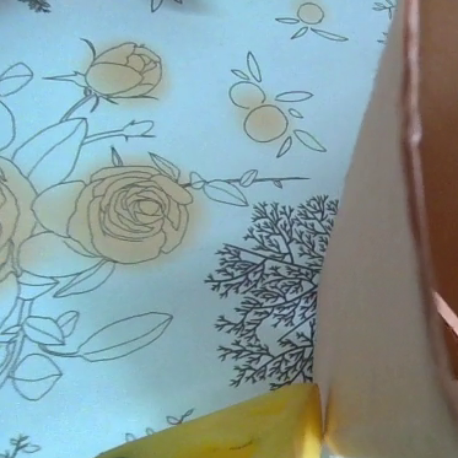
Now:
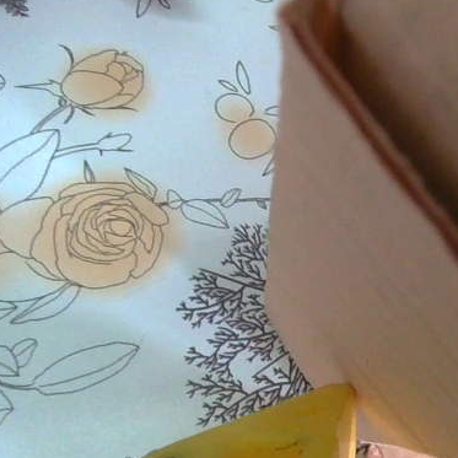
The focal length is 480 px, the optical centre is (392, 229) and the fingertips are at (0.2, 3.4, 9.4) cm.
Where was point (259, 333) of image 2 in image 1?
[282, 301]
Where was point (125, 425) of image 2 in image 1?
[165, 386]
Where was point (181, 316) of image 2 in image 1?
[209, 287]
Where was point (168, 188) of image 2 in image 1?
[191, 170]
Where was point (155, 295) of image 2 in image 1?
[184, 268]
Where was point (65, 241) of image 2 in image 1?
[99, 221]
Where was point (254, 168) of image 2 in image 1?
[269, 151]
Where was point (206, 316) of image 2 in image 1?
[233, 286]
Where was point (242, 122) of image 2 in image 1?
[255, 108]
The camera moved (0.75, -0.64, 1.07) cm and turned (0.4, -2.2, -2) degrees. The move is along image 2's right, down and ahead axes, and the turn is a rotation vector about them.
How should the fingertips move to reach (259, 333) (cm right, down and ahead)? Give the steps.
Match in image 1: (282, 301)
Lens distortion: small
Without the rotation = (282, 301) rotated by (-0.4, 2.2, 2) degrees = (299, 300)
Parallax in x = 299 - 259 = 40 px
Pixels from centre = 299 - 392 = -93 px
Depth = (focal length * move right - pixels from centre * move ahead) / parallax = (480 * 0.75 - (-93) * 1.07) / 40 = (360 - (-99.51)) / 40 = 459.51 / 40 = 11.5 cm
Right of the camera = (x - centre x) * depth / focal length = (259 - 392) * 11.5 / 480 = -3.2 cm
Down from the camera = (y - centre y) * depth / focal length = (333 - 229) * 11.5 / 480 = 2.5 cm
Offset = (right, down, depth) - fingertips = (-3.2, 2.5, 11.5) - (0.2, 3.4, 9.4) = (-3.4, -0.9, 2.1) cm
Between the fingers? no
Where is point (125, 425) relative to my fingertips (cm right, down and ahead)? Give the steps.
Match in image 1: (165, 386)
Lens distortion: small
Without the rotation = (165, 386) rotated by (-0.4, 2.2, 2) degrees = (181, 379)
Parallax in x = 181 - 125 = 56 px
Pixels from centre = 181 - 392 = -211 px
Depth = (focal length * move right - pixels from centre * move ahead) / parallax = (480 * 0.75 - (-211) * 1.07) / 56 = (360 - (-225.77)) / 56 = 585.77 / 56 = 10.5 cm
Right of the camera = (x - centre x) * depth / focal length = (125 - 392) * 10.5 / 480 = -5.8 cm
Down from the camera = (y - centre y) * depth / focal length = (425 - 229) * 10.5 / 480 = 4.3 cm
Offset = (right, down, depth) - fingertips = (-5.8, 4.3, 10.5) - (0.2, 3.4, 9.4) = (-6.0, 0.9, 1.1) cm
Between the fingers? no
